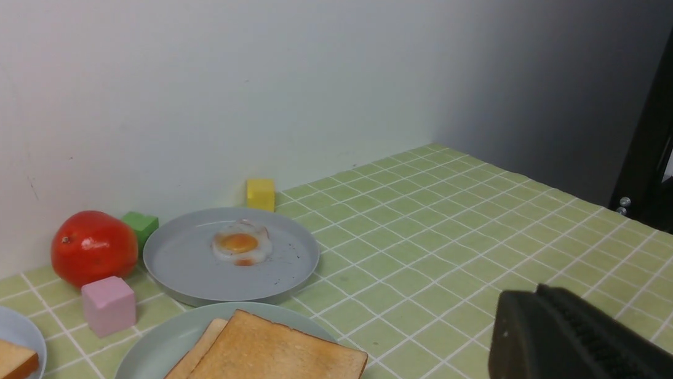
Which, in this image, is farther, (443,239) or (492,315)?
(443,239)

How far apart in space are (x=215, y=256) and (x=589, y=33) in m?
1.169

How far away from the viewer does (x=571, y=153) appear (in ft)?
5.252

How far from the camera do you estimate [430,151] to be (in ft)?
3.692

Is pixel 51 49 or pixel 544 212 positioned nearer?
pixel 51 49

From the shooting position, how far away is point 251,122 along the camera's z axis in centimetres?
73.1

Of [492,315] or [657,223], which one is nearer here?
[492,315]

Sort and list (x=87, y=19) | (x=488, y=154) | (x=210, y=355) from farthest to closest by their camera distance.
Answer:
1. (x=488, y=154)
2. (x=87, y=19)
3. (x=210, y=355)

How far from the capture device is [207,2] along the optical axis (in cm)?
62.3

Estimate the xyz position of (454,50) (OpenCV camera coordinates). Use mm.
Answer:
(213, -250, 1011)

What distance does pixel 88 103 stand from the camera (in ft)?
1.864

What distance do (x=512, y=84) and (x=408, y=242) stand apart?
61.5cm

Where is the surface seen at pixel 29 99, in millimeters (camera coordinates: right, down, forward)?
(-294, -86, 526)

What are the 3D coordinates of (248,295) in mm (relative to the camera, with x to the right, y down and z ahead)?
(-93, 113, 589)

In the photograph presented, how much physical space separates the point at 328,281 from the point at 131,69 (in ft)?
1.046

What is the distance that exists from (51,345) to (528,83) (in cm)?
109.8

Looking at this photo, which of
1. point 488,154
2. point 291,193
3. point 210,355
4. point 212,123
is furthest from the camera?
point 488,154

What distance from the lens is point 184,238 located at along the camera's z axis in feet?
2.233

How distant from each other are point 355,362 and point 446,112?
0.713 metres

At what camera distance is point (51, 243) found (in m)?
0.594

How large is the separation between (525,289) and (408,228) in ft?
0.602

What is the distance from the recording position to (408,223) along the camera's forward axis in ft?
2.665

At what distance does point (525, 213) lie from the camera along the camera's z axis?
0.889 metres
